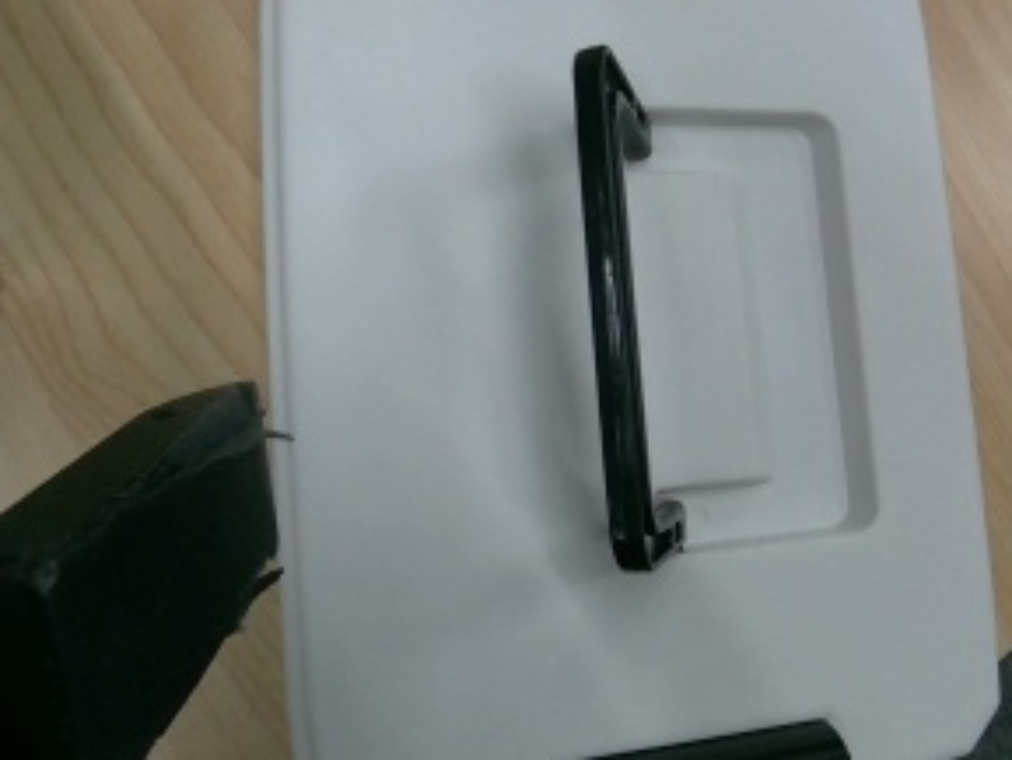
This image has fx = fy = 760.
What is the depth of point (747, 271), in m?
0.20
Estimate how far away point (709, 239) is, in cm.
19.3
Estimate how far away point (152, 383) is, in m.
0.19
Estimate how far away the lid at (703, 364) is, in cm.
19.3
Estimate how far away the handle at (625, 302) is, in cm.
15.0
